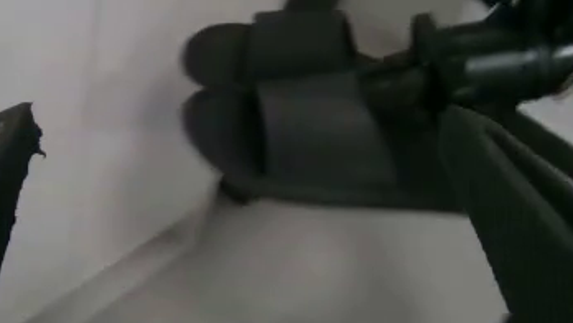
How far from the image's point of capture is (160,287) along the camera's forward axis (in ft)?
2.50

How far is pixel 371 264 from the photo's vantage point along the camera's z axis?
0.97 metres

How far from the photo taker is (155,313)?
29.02 inches

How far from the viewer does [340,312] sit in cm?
86.4

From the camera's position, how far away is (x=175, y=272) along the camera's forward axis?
79.5 centimetres
